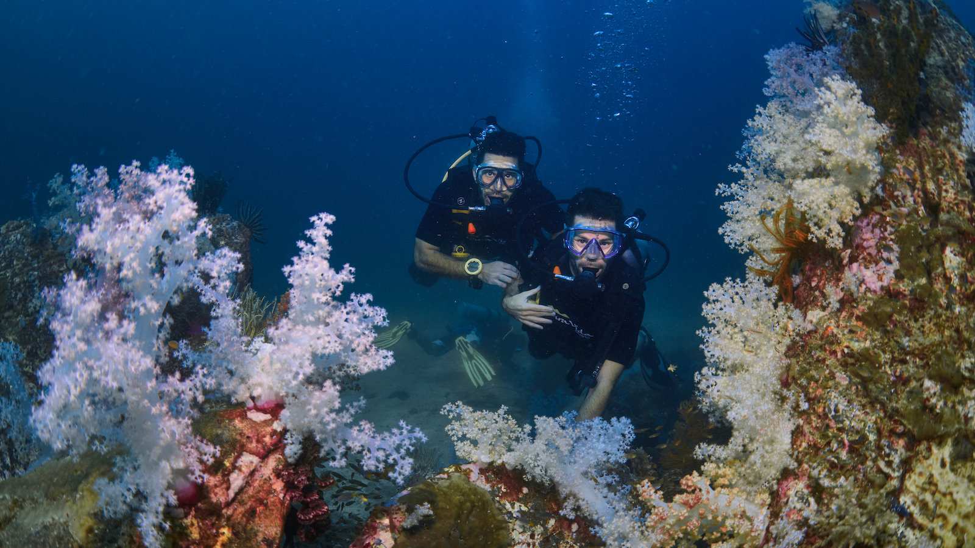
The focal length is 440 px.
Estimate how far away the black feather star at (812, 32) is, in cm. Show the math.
Opposite edges: (804, 16), (822, 49)
Physical size ≈ 20.0 cm
Size in the image = √((822 - 804)² + (49 - 16)²) = 38 px
Distance = focal length × physical size / size in the image = 440 × 20.0 / 38 = 231.6 cm
